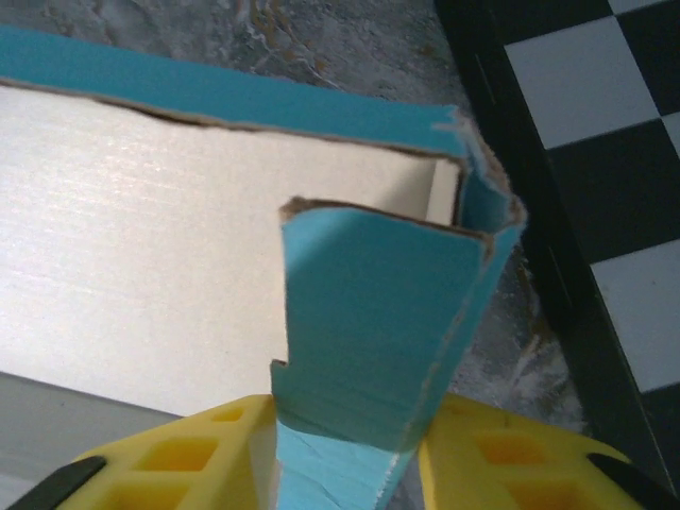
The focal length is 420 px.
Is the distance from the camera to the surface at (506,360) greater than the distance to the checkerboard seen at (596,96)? Yes.
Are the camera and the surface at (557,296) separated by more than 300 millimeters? No.
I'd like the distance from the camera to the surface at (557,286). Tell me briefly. Estimated at 150 millimeters.
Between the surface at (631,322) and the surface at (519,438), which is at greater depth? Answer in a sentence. That's the surface at (631,322).
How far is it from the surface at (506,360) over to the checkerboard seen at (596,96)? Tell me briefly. About 100 millimeters.
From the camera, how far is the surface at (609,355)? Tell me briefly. Close to 129 millimeters.
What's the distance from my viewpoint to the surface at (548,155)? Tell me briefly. About 135 millimeters from the camera.
